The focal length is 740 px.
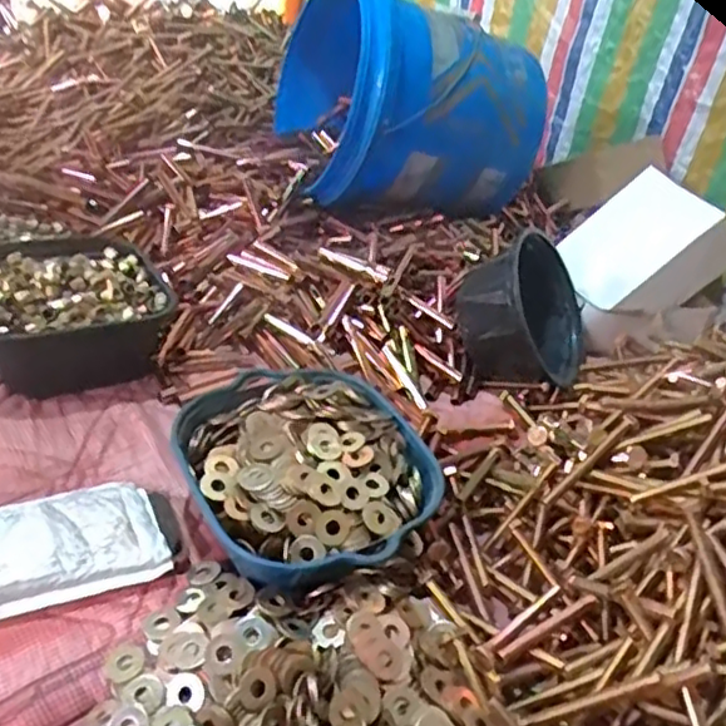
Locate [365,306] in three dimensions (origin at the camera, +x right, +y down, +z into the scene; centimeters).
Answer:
(0.3, -6.1, 80.6)

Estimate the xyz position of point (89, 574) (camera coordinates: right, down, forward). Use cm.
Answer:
(-18.8, 14.5, 51.4)

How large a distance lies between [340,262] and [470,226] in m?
0.200

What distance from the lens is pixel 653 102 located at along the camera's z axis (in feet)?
3.451

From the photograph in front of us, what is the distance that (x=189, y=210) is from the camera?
90.2cm

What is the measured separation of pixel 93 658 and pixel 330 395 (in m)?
0.264

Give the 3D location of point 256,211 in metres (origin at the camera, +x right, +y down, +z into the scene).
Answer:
(-0.124, -0.177, 0.867)

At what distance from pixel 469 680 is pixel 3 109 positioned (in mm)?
1104

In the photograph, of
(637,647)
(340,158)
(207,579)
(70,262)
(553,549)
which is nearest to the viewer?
(637,647)

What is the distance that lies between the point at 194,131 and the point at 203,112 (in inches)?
1.52

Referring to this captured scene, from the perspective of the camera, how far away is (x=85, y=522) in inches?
21.47

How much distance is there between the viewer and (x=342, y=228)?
0.896m

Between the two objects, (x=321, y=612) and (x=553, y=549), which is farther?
(x=553, y=549)

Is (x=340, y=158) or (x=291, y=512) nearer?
(x=291, y=512)

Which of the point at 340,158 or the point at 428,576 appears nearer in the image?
the point at 428,576

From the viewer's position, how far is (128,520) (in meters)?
0.556

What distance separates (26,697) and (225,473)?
0.182m

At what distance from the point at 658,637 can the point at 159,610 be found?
33.3 cm

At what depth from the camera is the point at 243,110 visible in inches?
42.20

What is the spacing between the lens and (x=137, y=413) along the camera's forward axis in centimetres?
65.8

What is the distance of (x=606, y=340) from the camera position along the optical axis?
846mm

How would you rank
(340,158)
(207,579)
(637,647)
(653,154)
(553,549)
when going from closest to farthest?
(637,647) → (207,579) → (553,549) → (340,158) → (653,154)

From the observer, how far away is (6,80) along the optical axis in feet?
3.775
